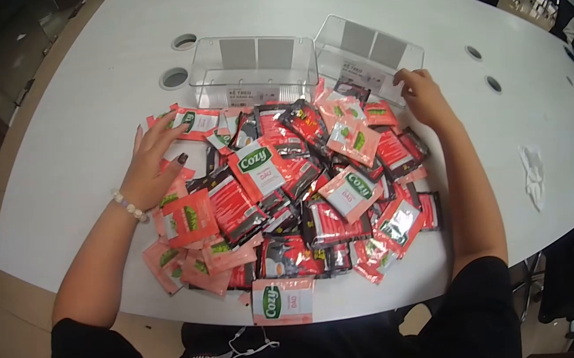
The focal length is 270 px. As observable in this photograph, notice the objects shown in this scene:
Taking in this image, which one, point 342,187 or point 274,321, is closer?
point 274,321

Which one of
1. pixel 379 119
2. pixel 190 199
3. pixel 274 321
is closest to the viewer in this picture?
pixel 274 321

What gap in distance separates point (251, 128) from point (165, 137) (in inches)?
5.02

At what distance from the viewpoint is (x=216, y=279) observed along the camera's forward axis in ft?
1.058

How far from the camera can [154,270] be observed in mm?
328

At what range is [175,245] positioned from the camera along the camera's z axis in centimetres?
33.3

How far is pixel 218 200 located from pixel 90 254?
0.190 meters

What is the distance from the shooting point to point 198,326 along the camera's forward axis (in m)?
0.504

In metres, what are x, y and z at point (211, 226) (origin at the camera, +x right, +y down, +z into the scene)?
(-0.097, 0.063, 0.336)

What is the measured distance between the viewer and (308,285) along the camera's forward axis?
32.7 cm

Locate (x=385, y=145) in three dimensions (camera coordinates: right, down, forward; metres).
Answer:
(0.159, -0.050, 0.411)

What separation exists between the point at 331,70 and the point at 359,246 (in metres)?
0.331

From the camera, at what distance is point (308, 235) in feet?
1.118

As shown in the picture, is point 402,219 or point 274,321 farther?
point 402,219

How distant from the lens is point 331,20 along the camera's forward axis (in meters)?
0.471

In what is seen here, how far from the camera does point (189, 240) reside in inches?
13.03

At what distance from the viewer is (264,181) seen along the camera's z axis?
1.165 ft

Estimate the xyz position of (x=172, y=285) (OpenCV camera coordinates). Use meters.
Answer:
(-0.150, 0.150, 0.324)

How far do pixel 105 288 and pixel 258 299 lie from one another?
19.7cm

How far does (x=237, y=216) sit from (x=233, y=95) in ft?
0.645

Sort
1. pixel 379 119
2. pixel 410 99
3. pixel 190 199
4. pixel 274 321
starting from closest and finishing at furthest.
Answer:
pixel 274 321 → pixel 190 199 → pixel 410 99 → pixel 379 119

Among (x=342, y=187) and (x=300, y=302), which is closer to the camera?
(x=300, y=302)

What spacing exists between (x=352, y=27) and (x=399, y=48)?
0.345 feet
